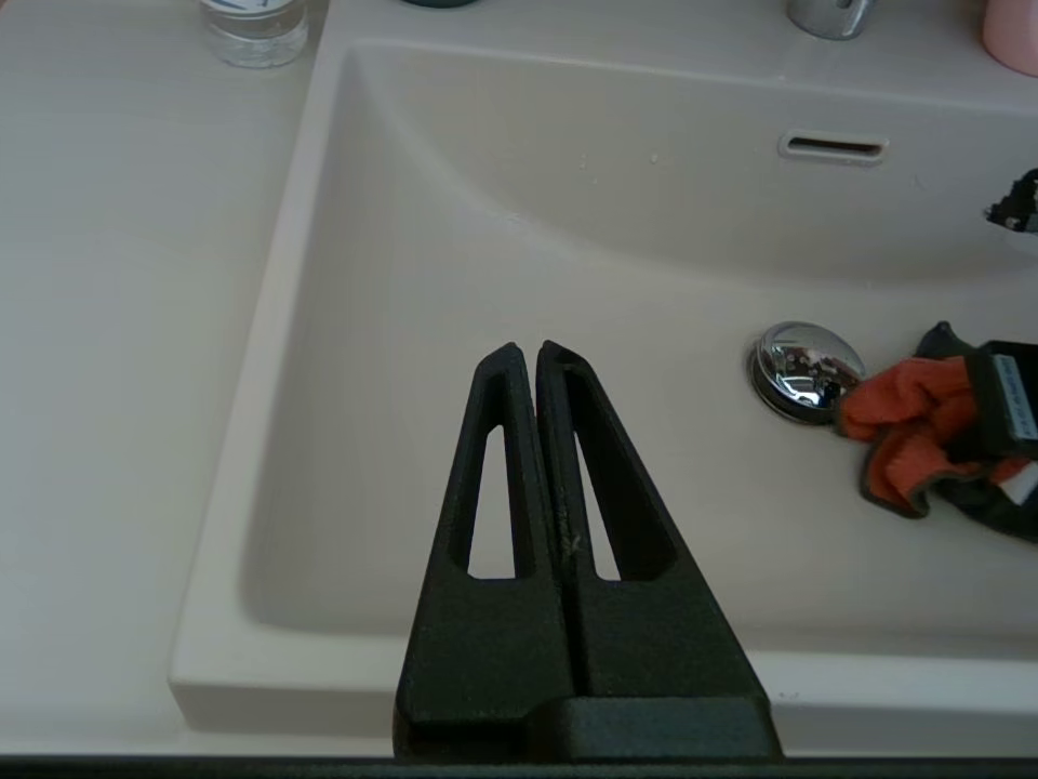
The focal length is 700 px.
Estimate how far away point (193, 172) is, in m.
0.389
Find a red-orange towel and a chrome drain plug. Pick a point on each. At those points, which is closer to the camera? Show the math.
Red-orange towel: pixel (912, 416), depth ≈ 38.4 cm
Chrome drain plug: pixel (803, 362), depth ≈ 42.7 cm
Depths: 38.4 < 42.7
Closer: red-orange towel
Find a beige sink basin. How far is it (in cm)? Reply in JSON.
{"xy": [531, 249], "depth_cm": 45.2}
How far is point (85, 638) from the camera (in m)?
0.257
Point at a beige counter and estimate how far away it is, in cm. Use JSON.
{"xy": [45, 326], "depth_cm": 32.7}
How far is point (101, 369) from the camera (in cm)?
31.8
